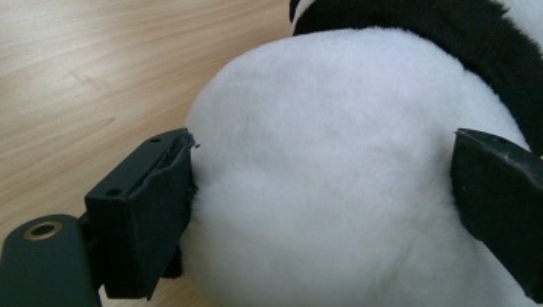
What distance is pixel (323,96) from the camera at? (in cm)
About 10.1 centimetres
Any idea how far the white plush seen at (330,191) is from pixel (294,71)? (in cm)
About 4.3 centimetres
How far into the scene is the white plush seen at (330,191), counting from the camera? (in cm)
About 8.3 centimetres
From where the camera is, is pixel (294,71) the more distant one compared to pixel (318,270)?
Yes
